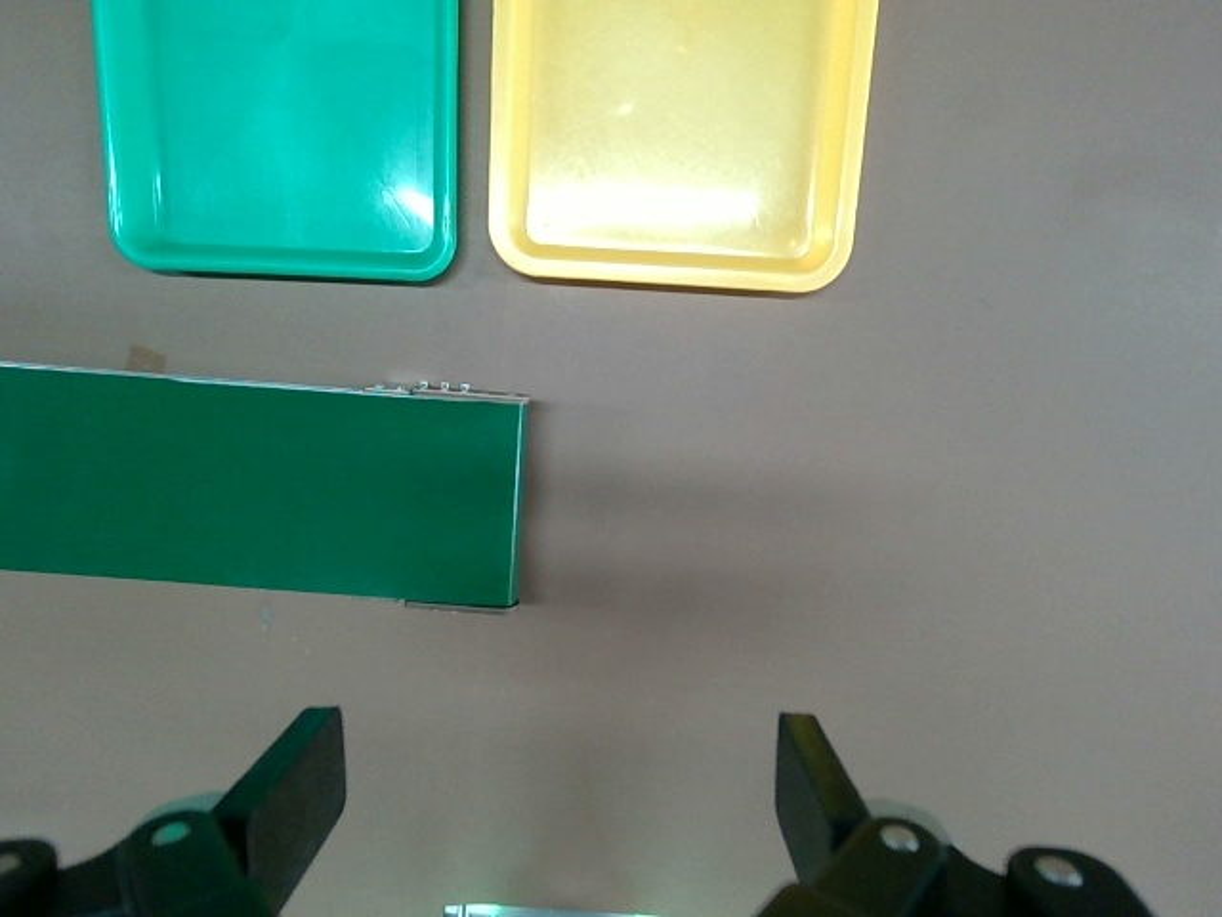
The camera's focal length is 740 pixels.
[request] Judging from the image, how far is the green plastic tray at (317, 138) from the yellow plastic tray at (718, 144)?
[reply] Approximately 29.7 cm
